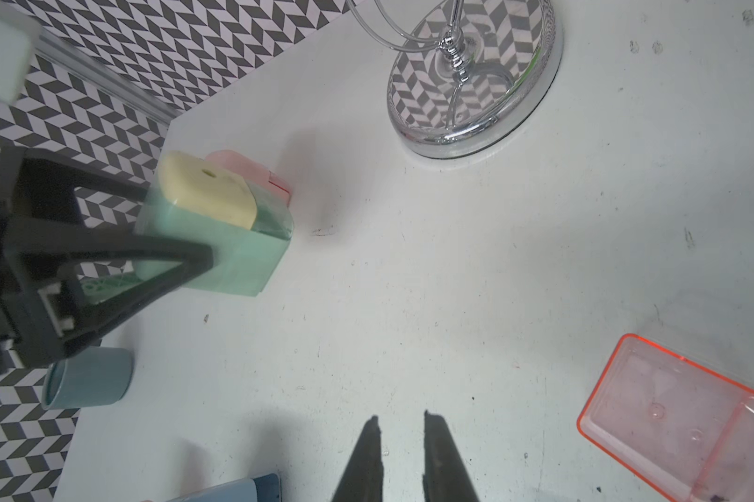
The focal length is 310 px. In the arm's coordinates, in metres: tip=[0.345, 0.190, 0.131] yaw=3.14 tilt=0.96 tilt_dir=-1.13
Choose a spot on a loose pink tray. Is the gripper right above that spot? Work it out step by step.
Loose pink tray: pixel (700, 426)
Going straight down, the gripper lands at: (488, 404)
Error right in the image: about 0.093 m
Error up in the image: about -0.006 m
Image right, in the arm's axes = (cos(yaw), sin(yaw)) = (cos(3.14), sin(3.14)) = (-1.000, 0.002)
Image up, in the arm's axes = (-sin(yaw), cos(yaw)) = (-0.002, -1.000)
Move = error right * image right + error up * image up = 0.093 * (-1.000, 0.002) + (-0.006) * (-0.002, -1.000) = (-0.093, 0.006) m
New position = tip + move = (0.345, 0.190) + (-0.093, 0.006) = (0.252, 0.196) m
Length of the move = sqrt((-0.093)^2 + 0.006^2) = 0.093 m
Lined up (within 0.02 m)? 0.093 >= 0.02, so no
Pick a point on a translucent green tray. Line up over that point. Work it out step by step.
Translucent green tray: pixel (276, 223)
Going straight down, the gripper lands at: (488, 404)
Error right in the image: about -0.108 m
Error up in the image: about 0.105 m
Image right, in the arm's axes = (cos(yaw), sin(yaw)) = (cos(3.14), sin(3.14)) = (-1.000, 0.002)
Image up, in the arm's axes = (-sin(yaw), cos(yaw)) = (-0.002, -1.000)
Move = error right * image right + error up * image up = -0.108 * (-1.000, 0.002) + 0.105 * (-0.002, -1.000) = (0.108, -0.105) m
New position = tip + move = (0.345, 0.190) + (0.108, -0.105) = (0.453, 0.085) m
Length of the move = sqrt(0.108^2 + (-0.105)^2) = 0.151 m
Lined up before moving (within 0.02 m)? 0.151 >= 0.02, so no
